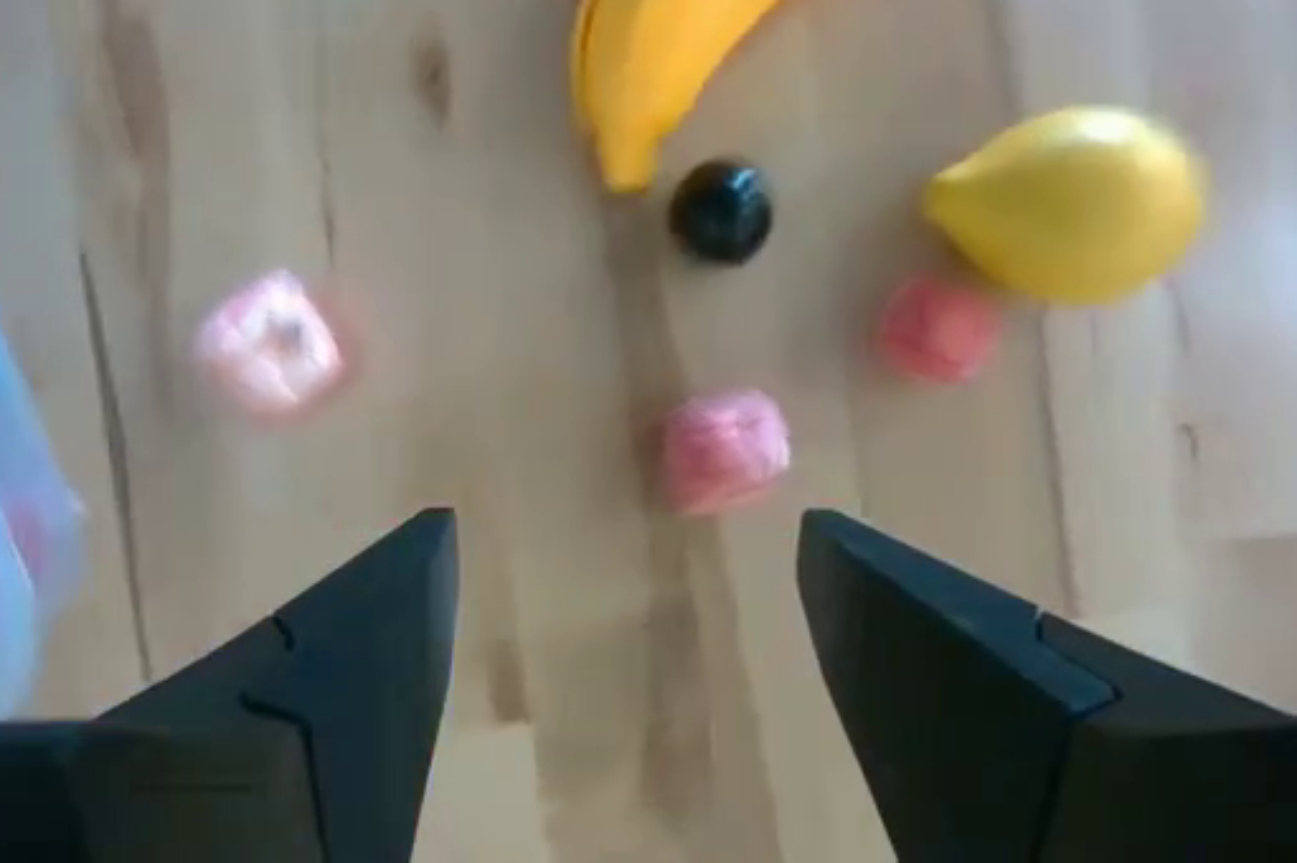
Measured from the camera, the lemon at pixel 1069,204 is 6.9 in away.
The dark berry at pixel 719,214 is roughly 0.9 in across.
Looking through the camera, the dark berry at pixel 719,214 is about 7.1 in away.
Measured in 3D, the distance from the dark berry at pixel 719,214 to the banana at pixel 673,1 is 1.7 in.
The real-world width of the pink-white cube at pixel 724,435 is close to 1.1 in.
